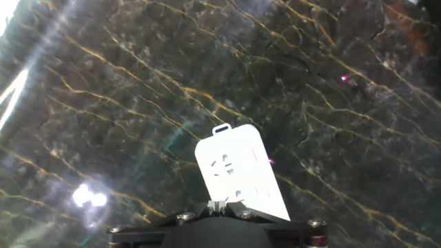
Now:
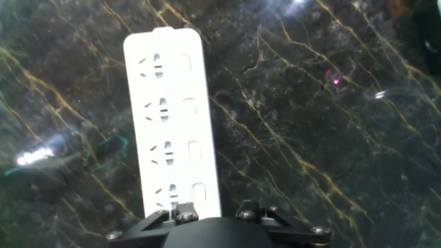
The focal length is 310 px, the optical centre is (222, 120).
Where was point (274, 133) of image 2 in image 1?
[337, 192]
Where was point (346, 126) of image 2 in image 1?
[399, 171]
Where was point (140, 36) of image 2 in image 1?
[208, 142]
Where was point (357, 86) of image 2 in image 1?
[401, 134]
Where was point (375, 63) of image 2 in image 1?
[413, 111]
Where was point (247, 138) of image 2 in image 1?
[314, 202]
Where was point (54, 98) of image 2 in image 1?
[140, 205]
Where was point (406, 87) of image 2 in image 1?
out of view
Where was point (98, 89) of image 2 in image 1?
[175, 189]
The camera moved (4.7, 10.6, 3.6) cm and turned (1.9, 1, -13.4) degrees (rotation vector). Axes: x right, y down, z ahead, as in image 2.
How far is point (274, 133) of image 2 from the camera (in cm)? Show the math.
Match in image 1: (337, 192)
Lens distortion: small
Corrected for the turn = (337, 192) rotated by (-1.9, -1, 13.4) degrees = (311, 227)
Parallax in y = 227 - 133 = 94 px
Pixels from centre = 227 - 120 = 107 px
Depth = (focal length * move down - pixels from centre * move ahead) / parallax = (310 * 10.6 - 107 * 3.6) / 94 = (3286 - 385.2) / 94 = 2900.8 / 94 = 30.9 cm
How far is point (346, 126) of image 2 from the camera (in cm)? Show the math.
Match in image 1: (399, 171)
Lens distortion: small
Corrected for the turn = (399, 171) rotated by (-1.9, -1, 13.4) degrees = (376, 220)
Parallax in y = 220 - 126 = 94 px
Pixels from centre = 220 - 120 = 100 px
Depth = (focal length * move down - pixels from centre * move ahead) / parallax = (310 * 10.6 - 100 * 3.6) / 94 = (3286 - 360) / 94 = 2926 / 94 = 31.1 cm
